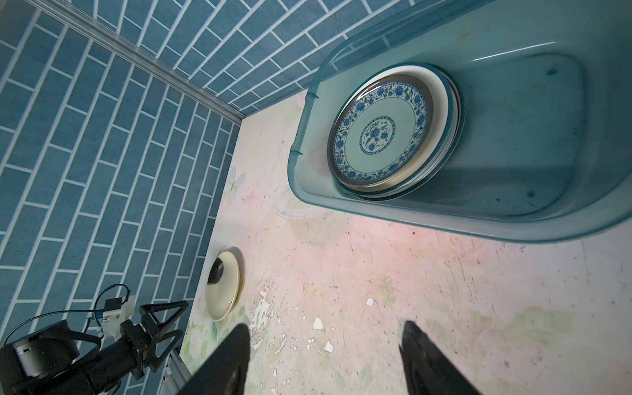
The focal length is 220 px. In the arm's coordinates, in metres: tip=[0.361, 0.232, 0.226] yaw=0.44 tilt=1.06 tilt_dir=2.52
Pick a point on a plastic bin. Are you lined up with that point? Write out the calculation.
Plastic bin: pixel (532, 181)
Spot straight below the gripper: (448, 316)
Gap right in the picture ≈ 0.102 m
Gap up in the picture ≈ 0.120 m
Picture right, in the arm's axes = (cos(yaw), sin(yaw)) = (cos(0.44), sin(0.44)) = (0.905, 0.426)
Picture up, in the arm's axes = (-sin(yaw), cos(yaw)) = (-0.426, 0.905)
Move = gap right × picture right + gap up × picture up = 0.102 × (0.905, 0.426) + 0.120 × (-0.426, 0.905) = (0.041, 0.152) m
Target = tip + move = (0.361, 0.232) + (0.041, 0.152) = (0.402, 0.384) m
Distance to move = √(0.041² + 0.152²) = 0.157 m
Lined up (within 0.02 m)? 0.157 ≥ 0.02, so no
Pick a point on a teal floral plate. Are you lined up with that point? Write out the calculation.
Teal floral plate: pixel (380, 126)
Spot straight below the gripper: (448, 316)
Gap right in the picture ≈ -0.029 m
Gap up in the picture ≈ 0.227 m
Picture right, in the arm's axes = (cos(yaw), sin(yaw)) = (cos(0.44), sin(0.44)) = (0.905, 0.426)
Picture up, in the arm's axes = (-sin(yaw), cos(yaw)) = (-0.426, 0.905)
Move = gap right × picture right + gap up × picture up = -0.029 × (0.905, 0.426) + 0.227 × (-0.426, 0.905) = (-0.123, 0.193) m
Target = tip + move = (0.361, 0.232) + (-0.123, 0.193) = (0.238, 0.425) m
Distance to move = √((-0.123)² + 0.193²) = 0.229 m
Lined up (within 0.02 m)? 0.229 ≥ 0.02, so no
